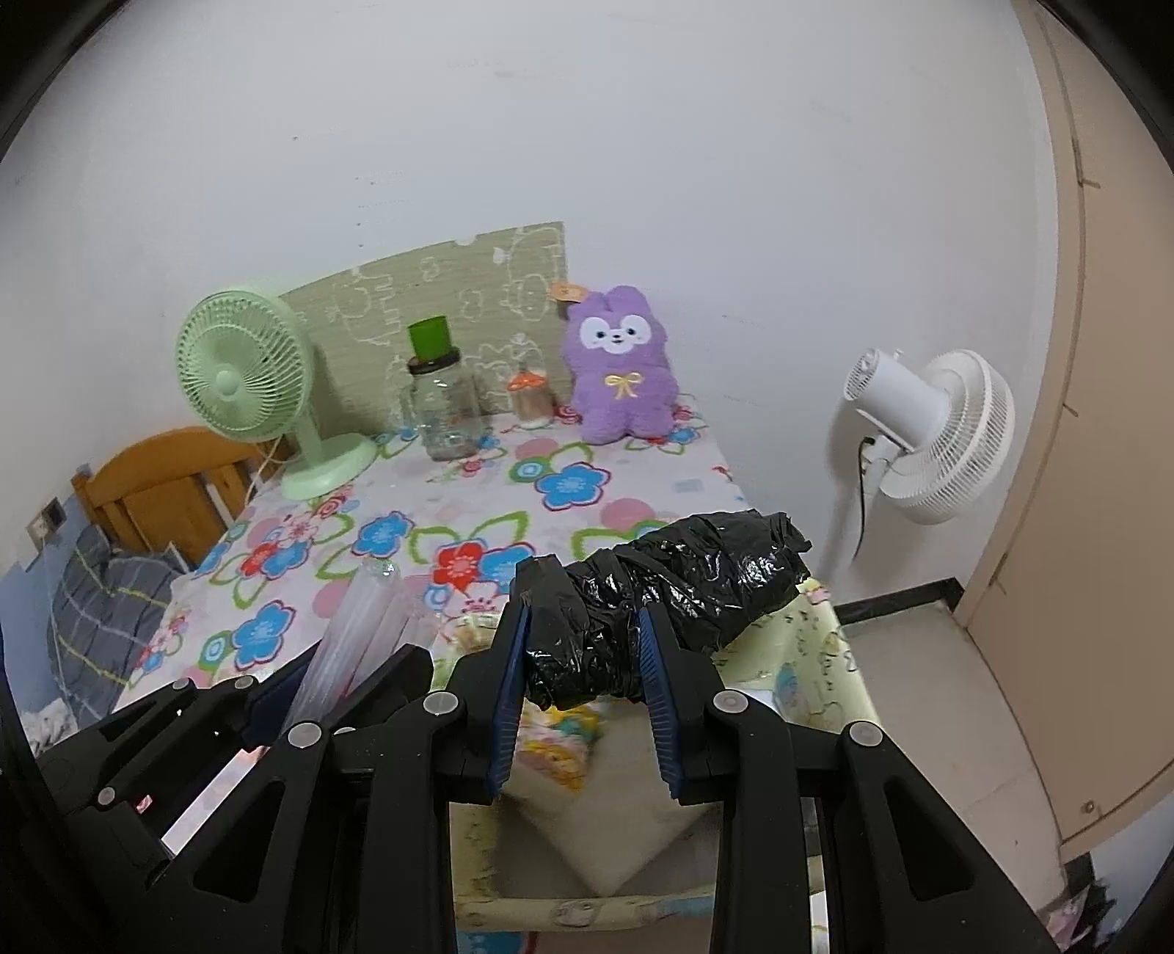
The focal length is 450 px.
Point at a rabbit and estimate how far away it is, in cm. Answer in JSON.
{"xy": [621, 368], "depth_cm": 54.2}
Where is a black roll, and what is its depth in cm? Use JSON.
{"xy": [690, 588], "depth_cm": 12.7}
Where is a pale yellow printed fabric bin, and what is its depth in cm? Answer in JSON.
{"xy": [830, 646], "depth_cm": 18.7}
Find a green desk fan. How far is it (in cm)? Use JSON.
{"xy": [254, 382], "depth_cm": 42.5}
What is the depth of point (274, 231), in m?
0.50
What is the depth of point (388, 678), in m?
0.11
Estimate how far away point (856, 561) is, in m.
0.94
